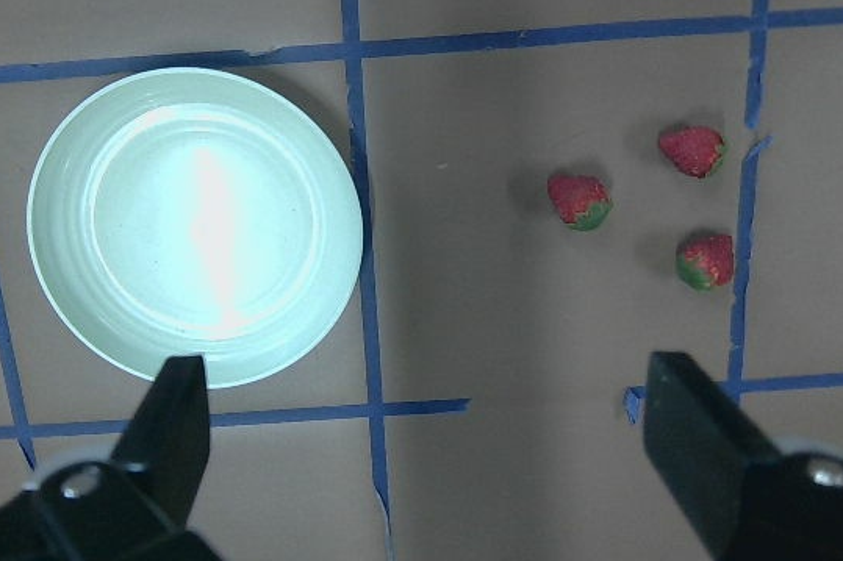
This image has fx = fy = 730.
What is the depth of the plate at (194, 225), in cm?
43.1
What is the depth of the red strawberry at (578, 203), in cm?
41.5
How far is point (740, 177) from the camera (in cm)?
45.2
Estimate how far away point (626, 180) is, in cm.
45.2
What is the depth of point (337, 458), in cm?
49.8
